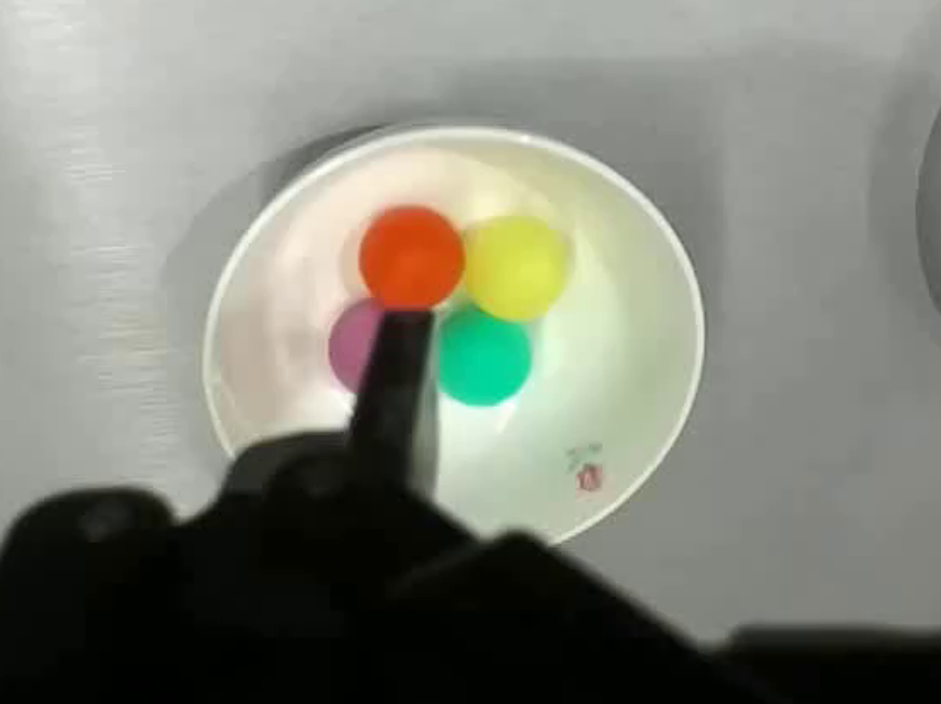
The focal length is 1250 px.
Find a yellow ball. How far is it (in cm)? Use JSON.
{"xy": [516, 267], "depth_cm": 46.3}
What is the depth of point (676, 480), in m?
0.564
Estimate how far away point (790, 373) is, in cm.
55.0
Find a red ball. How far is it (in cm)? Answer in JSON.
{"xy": [414, 257], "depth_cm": 45.5}
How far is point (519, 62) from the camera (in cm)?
47.9
